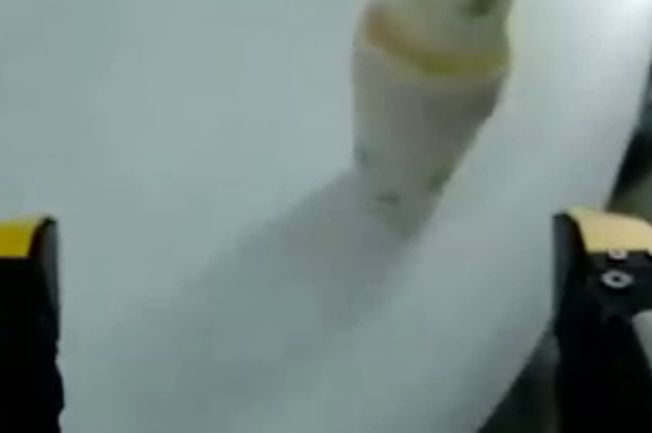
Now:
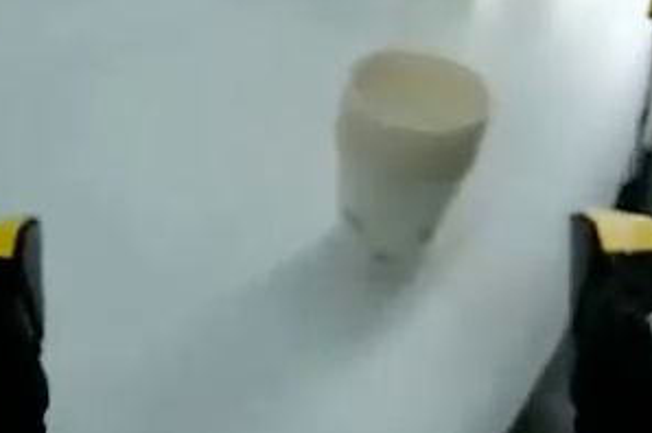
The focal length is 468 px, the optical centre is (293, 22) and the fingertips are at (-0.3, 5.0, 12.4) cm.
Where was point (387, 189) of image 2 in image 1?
[400, 134]
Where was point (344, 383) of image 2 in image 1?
[354, 338]
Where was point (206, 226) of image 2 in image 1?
[216, 168]
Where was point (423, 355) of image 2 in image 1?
[433, 310]
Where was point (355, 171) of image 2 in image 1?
[369, 112]
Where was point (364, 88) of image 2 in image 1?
[378, 31]
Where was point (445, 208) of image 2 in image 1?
[458, 158]
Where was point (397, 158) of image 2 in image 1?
[410, 103]
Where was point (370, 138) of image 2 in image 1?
[384, 81]
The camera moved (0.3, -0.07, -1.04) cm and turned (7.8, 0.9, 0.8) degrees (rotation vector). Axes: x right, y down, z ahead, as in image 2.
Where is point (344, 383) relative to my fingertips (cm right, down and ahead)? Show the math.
In image 1: (354, 338)
Lens distortion: too large to triangulate
Estimated depth ≈ 16.9 cm
Right of the camera ≈ 2.4 cm
Down from the camera ≈ 16.9 cm
Offset = (right, down, depth) − fingertips = (2.4, 16.9, 16.9) − (-0.3, 5.0, 12.4) = (2.7, 11.9, 4.5) cm
Would the fingertips close on that exact spot? no
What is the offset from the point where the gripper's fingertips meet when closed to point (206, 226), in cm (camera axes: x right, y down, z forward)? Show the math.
In image 1: (216, 168)
Lens distortion: too large to triangulate
Estimated depth ≈ 26.4 cm
Right of the camera ≈ -5.3 cm
Down from the camera ≈ 12.5 cm
Offset = (right, down, depth) − fingertips = (-5.3, 12.5, 26.4) − (-0.3, 5.0, 12.4) = (-5.0, 7.5, 14.0) cm
Would the fingertips close on that exact spot? no
